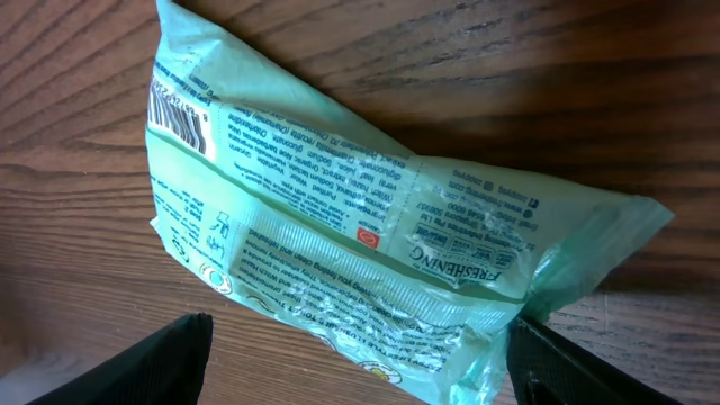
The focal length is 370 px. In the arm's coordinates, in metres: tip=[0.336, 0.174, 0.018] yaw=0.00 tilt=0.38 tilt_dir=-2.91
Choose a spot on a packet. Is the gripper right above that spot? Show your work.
Packet: at (360, 248)
Spot straight below the gripper: (355, 334)
Gap right in the image: about -0.001 m
Gap up in the image: about 0.025 m
Image right, in the arm's axes = (cos(yaw), sin(yaw)) = (cos(0.00), sin(0.00)) = (1.000, 0.000)
Image up, in the arm's axes = (-sin(yaw), cos(yaw)) = (0.000, 1.000)
Move = gap right * image right + gap up * image up = -0.001 * (1.000, 0.000) + 0.025 * (0.000, 1.000) = (-0.001, 0.025) m
Goal = tip + move = (0.336, 0.174) + (-0.001, 0.025) = (0.335, 0.199) m
Length of the move = sqrt((-0.001)^2 + 0.025^2) = 0.025 m
Lined up (within 0.02 m)? 0.025 >= 0.02, so no
